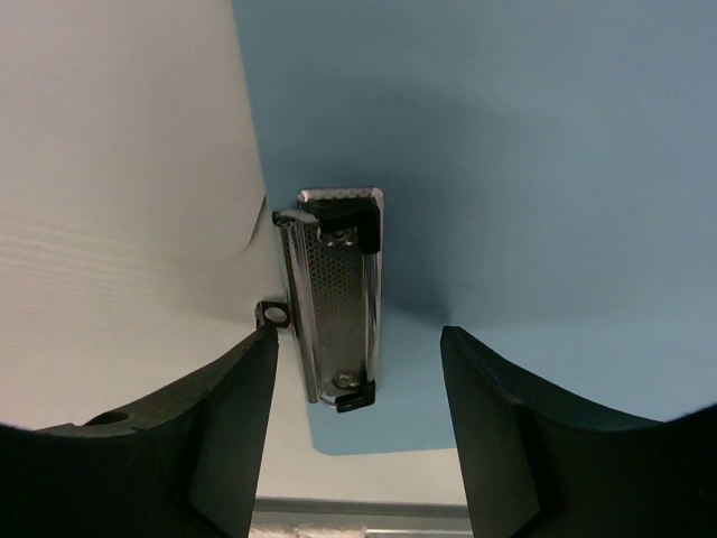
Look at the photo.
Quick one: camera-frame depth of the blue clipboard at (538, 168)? roughly 115 mm
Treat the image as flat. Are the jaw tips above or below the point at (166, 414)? above
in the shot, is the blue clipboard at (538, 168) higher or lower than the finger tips higher
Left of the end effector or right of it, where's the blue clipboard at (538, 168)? right
